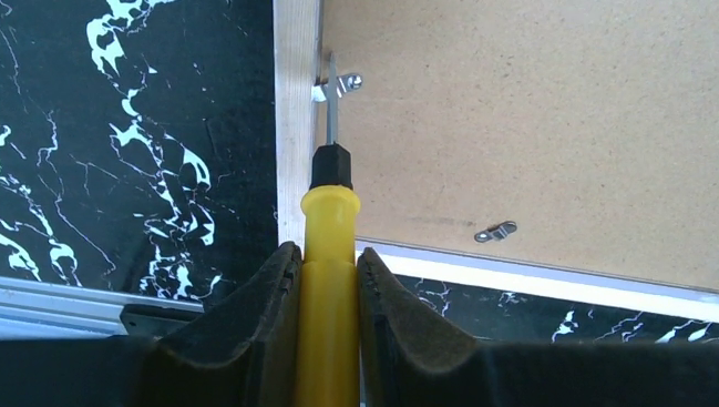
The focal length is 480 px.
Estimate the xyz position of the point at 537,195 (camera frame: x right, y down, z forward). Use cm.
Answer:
(8.4, -0.4, 23.2)

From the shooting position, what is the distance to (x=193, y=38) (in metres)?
0.202

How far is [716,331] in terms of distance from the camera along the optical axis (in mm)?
310

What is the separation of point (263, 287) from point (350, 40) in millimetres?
119

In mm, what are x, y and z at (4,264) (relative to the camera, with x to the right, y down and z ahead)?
(-270, 46, 349)

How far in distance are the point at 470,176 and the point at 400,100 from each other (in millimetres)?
53

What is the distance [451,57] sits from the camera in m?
0.188

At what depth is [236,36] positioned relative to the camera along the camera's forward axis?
19.9 centimetres

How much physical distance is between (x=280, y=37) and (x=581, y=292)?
208 millimetres

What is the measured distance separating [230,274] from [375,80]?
18.5 cm

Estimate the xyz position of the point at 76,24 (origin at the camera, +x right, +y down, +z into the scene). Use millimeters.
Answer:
(-125, -79, 202)

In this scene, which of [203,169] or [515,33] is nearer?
[515,33]

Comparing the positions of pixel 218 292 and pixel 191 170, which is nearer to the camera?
pixel 191 170

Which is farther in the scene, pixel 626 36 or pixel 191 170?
pixel 191 170

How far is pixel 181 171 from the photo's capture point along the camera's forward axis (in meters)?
0.259

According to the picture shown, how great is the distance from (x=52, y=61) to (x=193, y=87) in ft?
0.225

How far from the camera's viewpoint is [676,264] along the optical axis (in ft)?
0.831

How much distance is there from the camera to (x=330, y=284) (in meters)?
0.119

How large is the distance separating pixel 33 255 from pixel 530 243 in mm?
335

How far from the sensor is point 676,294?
26.4 cm

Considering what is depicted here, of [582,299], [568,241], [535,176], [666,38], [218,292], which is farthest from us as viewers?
[218,292]

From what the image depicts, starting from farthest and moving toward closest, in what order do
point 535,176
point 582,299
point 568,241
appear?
1. point 582,299
2. point 568,241
3. point 535,176

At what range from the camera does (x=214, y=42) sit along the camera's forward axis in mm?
203
